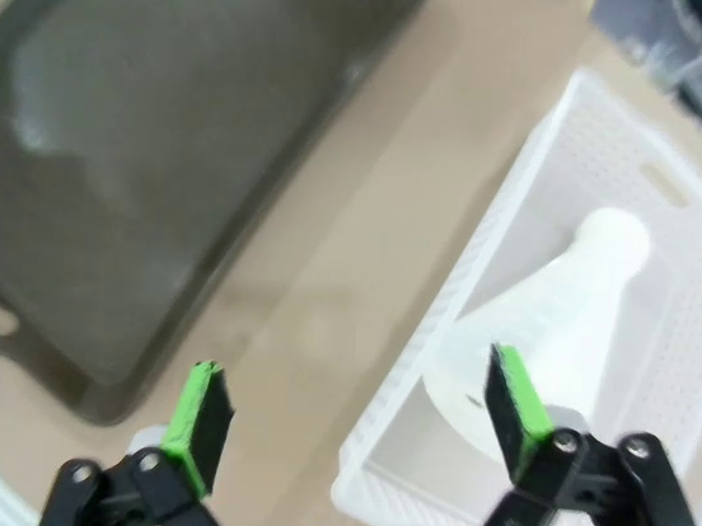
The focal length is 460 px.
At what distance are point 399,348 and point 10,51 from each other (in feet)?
1.204

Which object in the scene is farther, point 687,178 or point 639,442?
point 687,178

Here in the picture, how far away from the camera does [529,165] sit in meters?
0.238

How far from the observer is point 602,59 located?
0.342 m

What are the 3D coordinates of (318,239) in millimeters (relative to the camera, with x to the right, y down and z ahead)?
(-20, -15, 286)

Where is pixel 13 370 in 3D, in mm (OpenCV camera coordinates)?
(-225, 72, 244)

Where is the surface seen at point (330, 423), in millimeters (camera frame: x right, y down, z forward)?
(-13, 99, 273)

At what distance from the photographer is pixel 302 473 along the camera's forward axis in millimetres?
267

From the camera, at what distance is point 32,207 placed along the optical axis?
0.257 meters

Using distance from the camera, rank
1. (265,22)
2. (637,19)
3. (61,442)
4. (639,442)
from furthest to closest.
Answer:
(637,19) → (265,22) → (61,442) → (639,442)

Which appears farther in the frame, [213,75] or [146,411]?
[213,75]

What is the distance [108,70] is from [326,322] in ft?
0.753

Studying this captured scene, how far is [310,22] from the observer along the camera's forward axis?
29.7 cm

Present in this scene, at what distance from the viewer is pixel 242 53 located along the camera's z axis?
28.7cm

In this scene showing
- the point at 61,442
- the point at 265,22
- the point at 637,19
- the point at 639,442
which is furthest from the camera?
the point at 637,19

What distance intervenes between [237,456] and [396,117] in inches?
9.61

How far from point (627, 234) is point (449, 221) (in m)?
0.122

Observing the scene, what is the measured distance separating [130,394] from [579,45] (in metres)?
0.435

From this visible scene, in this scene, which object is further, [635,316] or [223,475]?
[635,316]

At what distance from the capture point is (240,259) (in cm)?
27.8

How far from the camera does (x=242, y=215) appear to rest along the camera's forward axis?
27.6 centimetres

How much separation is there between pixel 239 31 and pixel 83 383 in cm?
25.6

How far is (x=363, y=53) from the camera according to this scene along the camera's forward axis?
29.8cm
